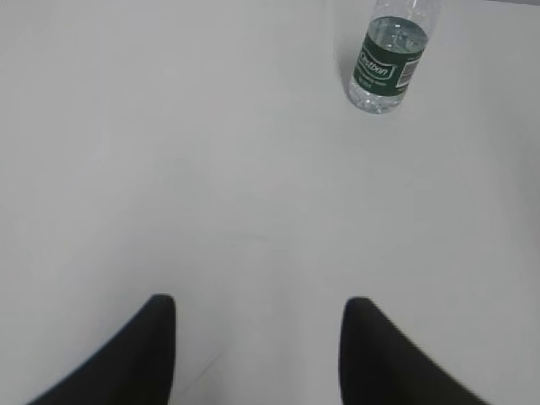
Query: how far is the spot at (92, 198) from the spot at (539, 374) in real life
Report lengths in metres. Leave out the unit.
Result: 0.354
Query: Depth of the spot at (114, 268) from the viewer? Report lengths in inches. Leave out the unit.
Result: 14.2
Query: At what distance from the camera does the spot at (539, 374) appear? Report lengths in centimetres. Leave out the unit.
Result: 34.9
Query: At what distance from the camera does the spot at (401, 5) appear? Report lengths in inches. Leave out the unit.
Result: 16.9
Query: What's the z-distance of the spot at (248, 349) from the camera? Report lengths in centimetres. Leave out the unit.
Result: 33.5
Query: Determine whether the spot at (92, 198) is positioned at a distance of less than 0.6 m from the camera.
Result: Yes
